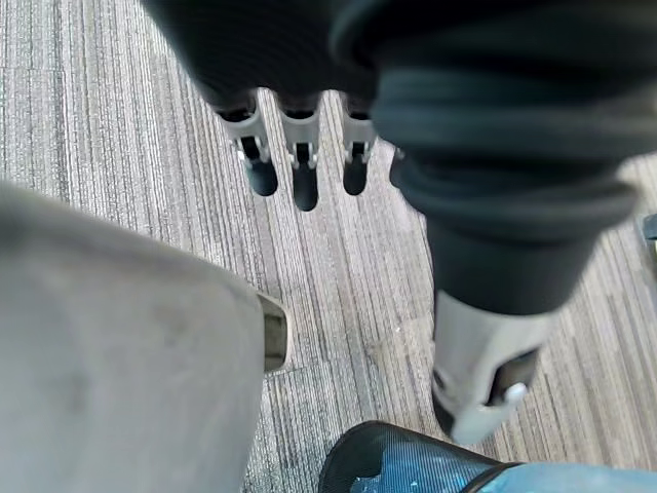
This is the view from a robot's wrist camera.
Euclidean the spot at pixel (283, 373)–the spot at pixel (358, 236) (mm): 244
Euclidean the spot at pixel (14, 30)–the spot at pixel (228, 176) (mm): 309
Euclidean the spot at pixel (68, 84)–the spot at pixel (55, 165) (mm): 111
